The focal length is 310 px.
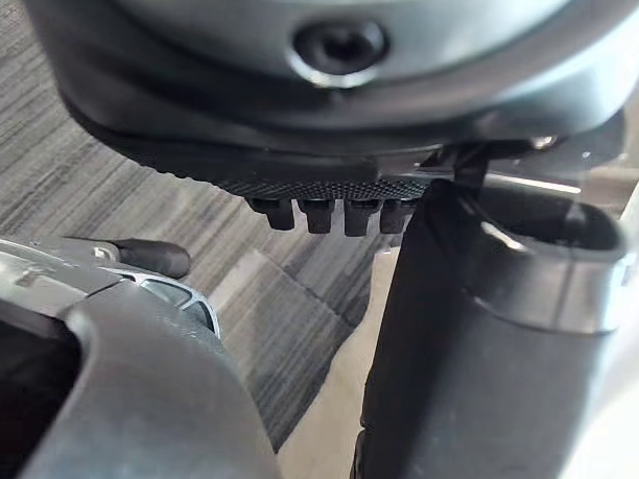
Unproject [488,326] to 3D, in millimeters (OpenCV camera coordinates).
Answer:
(25, 13, 44)

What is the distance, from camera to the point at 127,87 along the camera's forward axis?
0.163 feet

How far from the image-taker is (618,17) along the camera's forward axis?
0.112ft

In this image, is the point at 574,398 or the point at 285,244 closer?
the point at 574,398

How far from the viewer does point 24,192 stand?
0.484 m

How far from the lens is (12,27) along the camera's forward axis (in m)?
0.477

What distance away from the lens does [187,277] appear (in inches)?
21.89

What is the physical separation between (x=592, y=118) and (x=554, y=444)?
0.161 feet

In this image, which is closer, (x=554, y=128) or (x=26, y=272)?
(x=554, y=128)

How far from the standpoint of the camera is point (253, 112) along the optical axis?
0.049m

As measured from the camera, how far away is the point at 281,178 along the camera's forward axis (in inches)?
2.76

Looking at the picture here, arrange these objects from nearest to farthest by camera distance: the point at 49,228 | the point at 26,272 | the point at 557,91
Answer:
the point at 557,91 → the point at 26,272 → the point at 49,228

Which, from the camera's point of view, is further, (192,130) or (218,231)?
(218,231)

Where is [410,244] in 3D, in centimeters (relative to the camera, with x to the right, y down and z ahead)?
(1.8, 0.1, 6.0)

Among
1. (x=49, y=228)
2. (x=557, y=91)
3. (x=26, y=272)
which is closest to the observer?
(x=557, y=91)

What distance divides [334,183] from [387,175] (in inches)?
0.52

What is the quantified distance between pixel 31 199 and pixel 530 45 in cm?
63.8

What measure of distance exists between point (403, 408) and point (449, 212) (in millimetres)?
37

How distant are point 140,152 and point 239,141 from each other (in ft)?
0.073

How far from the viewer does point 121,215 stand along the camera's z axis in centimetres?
52.4

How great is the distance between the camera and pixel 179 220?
55.1 cm

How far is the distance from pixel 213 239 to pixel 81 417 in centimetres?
55.4

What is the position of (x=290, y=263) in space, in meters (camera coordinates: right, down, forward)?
(-0.057, 0.049, 0.623)
